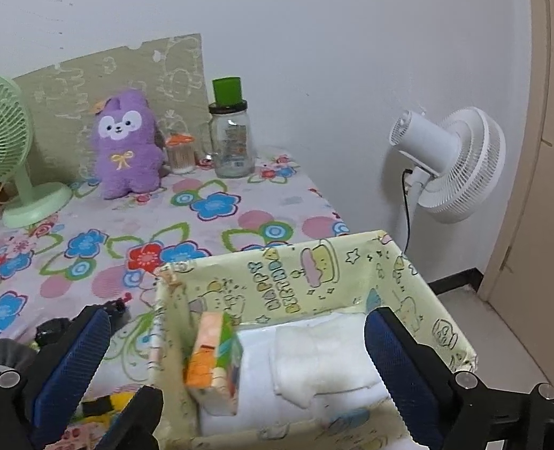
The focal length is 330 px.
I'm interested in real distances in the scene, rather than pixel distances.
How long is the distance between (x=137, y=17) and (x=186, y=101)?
22.2cm

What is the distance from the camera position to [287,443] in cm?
14.9

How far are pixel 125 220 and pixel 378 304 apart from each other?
0.417 m

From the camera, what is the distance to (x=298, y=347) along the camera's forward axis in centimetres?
25.6

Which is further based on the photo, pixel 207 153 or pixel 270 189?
pixel 207 153

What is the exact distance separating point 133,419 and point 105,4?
28.74 inches

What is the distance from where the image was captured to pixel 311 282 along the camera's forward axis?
0.943 ft

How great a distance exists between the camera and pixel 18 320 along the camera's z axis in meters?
0.309

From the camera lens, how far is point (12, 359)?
8.84 inches

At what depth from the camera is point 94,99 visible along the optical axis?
23.52 inches

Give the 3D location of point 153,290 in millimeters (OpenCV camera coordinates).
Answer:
(-146, 79, 369)

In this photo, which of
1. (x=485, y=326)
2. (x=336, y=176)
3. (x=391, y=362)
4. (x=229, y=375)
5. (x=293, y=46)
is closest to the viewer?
(x=391, y=362)

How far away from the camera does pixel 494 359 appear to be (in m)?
1.000

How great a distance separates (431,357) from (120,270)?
407 millimetres

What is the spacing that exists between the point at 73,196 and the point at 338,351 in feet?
2.034

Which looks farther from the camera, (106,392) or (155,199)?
(155,199)

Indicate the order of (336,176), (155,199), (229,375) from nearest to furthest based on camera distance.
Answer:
(229,375)
(155,199)
(336,176)

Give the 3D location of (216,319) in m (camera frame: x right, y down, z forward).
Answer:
(-0.047, 0.076, 0.252)

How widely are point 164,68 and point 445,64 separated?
725 mm

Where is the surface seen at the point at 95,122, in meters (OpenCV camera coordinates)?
(-0.362, -0.209, 0.570)

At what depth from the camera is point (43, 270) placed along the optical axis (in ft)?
1.301

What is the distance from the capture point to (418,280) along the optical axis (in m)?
0.229

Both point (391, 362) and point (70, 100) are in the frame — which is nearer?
point (391, 362)
